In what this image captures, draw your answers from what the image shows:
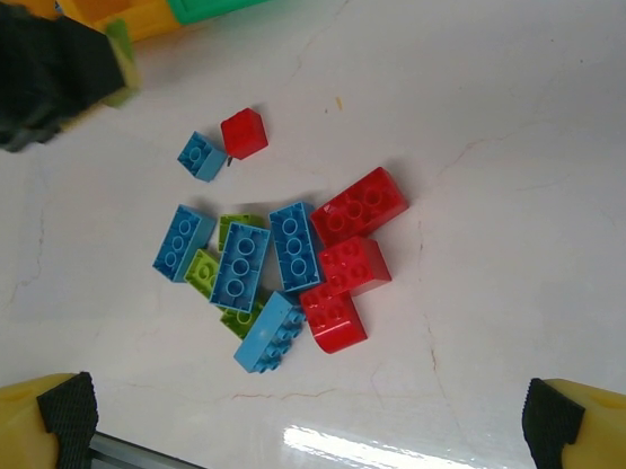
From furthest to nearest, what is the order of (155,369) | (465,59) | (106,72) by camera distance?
(155,369) → (465,59) → (106,72)

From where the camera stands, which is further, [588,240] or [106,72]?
[106,72]

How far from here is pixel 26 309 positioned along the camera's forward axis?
525mm

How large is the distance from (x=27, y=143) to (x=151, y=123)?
0.592ft

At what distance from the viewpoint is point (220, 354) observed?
0.38 m

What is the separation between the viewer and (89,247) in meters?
0.48

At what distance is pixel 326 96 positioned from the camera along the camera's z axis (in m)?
0.36

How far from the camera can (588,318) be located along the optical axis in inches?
10.22

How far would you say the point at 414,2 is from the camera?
0.34 m

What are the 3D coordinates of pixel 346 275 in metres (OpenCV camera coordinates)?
(0.022, 0.027, 0.295)

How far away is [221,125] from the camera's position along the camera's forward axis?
1.270ft

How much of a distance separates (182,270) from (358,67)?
0.23m

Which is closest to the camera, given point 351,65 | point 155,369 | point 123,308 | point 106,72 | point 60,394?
point 60,394

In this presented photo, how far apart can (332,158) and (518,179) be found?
0.14 meters

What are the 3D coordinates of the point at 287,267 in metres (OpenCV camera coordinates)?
(-0.020, 0.025, 0.338)

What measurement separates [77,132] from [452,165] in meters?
0.44

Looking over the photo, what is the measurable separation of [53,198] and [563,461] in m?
0.58

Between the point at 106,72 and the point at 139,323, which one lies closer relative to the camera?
the point at 106,72

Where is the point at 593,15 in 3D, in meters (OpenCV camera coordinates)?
(0.175, -0.137, 0.279)

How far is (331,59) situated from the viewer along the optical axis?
0.37m

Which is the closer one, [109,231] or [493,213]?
[493,213]

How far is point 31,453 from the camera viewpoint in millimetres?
73

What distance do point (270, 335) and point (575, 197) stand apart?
0.22m
